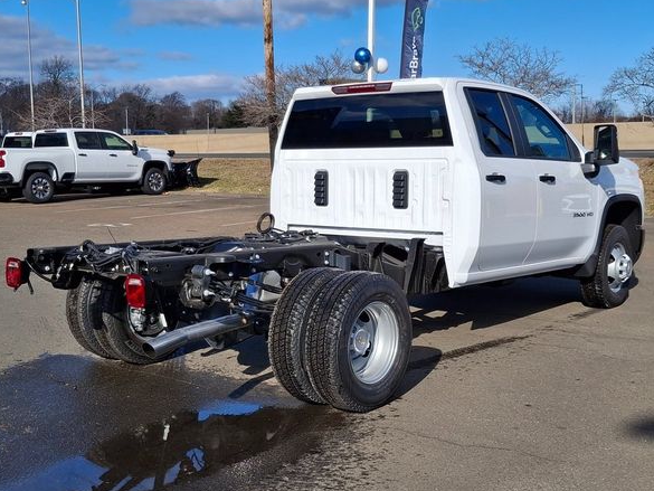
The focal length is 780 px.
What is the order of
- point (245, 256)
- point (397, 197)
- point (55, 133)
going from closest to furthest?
1. point (245, 256)
2. point (397, 197)
3. point (55, 133)

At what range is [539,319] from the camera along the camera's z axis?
7.51 meters

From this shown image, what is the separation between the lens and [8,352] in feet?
21.3

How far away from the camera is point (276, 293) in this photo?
18.2 ft

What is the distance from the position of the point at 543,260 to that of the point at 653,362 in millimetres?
1293

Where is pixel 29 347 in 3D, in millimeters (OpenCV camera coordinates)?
(-2528, 865, 6665)

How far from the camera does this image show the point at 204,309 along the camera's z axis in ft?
17.0

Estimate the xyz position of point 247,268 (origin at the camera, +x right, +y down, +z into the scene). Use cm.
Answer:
(-51, 15, 504)

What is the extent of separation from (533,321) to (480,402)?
2.52 metres

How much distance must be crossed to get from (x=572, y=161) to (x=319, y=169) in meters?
2.30

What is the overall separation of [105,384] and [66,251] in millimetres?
1090

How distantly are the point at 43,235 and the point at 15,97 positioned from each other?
225 feet

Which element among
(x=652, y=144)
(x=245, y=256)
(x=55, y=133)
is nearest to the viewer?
(x=245, y=256)

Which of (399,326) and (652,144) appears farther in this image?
(652,144)

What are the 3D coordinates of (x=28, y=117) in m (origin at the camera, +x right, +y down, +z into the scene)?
(-17.04, -7.28, 44.75)

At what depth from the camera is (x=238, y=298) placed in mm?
4877

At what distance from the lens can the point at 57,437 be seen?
4.60m

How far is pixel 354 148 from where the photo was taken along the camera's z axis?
637 cm

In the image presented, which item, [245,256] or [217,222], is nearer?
[245,256]

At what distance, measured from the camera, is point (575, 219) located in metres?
6.99

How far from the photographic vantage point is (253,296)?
214 inches

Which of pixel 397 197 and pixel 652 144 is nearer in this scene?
pixel 397 197

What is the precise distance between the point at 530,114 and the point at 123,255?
3.78 metres
